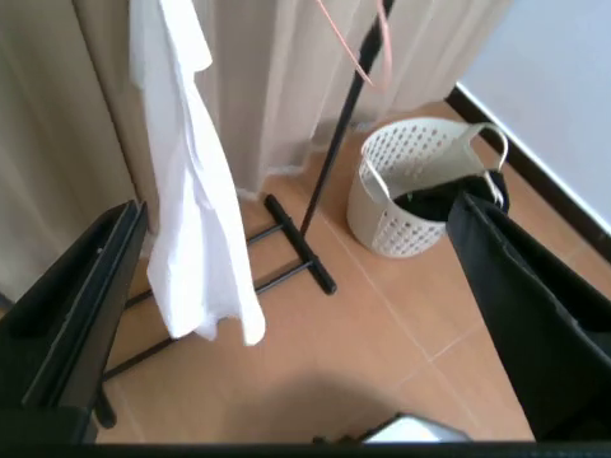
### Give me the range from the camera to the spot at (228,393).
1183 millimetres

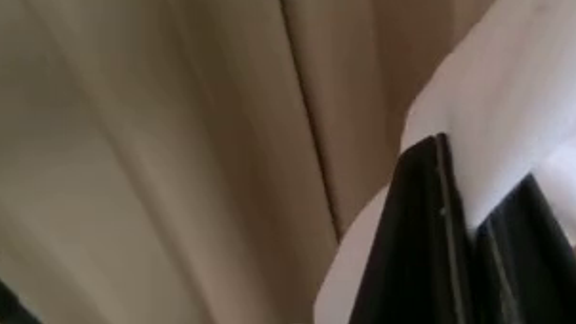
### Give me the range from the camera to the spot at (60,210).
817 millimetres

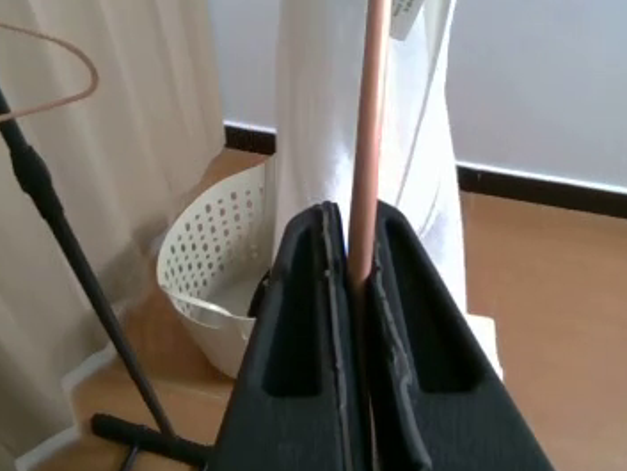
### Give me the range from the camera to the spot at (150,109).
1390 millimetres

